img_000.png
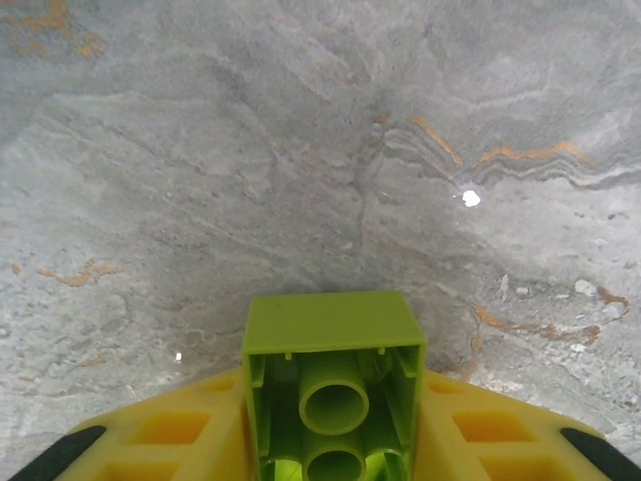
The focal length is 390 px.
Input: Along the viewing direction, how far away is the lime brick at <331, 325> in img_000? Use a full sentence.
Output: The lime brick at <331, 325> in img_000 lies at roughly 7.4 cm from the camera.
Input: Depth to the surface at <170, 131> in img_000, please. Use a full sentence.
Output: The camera is separated from the surface at <170, 131> in img_000 by 7.4 cm.
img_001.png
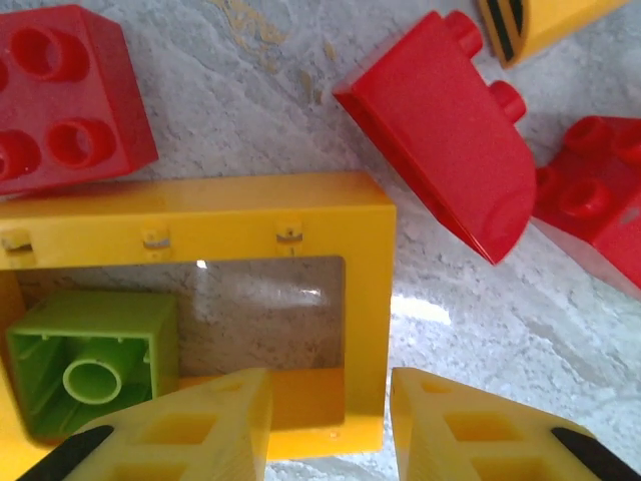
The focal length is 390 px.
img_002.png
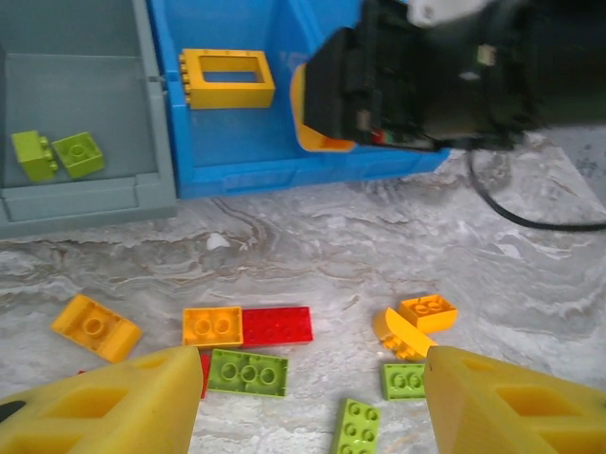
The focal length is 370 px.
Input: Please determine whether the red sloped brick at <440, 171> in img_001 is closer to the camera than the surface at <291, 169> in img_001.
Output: Yes
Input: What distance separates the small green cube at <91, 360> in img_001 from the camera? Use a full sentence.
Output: From where the picture was taken, the small green cube at <91, 360> in img_001 is about 9.1 cm away.
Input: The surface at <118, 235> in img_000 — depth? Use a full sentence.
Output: The camera sees the surface at <118, 235> in img_000 at a depth of 8.0 cm.
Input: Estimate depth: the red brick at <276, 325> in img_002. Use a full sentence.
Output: In camera coordinates, the red brick at <276, 325> in img_002 has a depth of 32.6 cm.
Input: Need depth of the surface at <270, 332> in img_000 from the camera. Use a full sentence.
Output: The range from the camera to the surface at <270, 332> in img_000 is 7.3 cm.
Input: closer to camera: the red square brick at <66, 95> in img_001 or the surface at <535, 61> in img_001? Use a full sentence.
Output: Comparing the red square brick at <66, 95> in img_001 with the surface at <535, 61> in img_001, the nearer to the camera is the red square brick at <66, 95> in img_001.
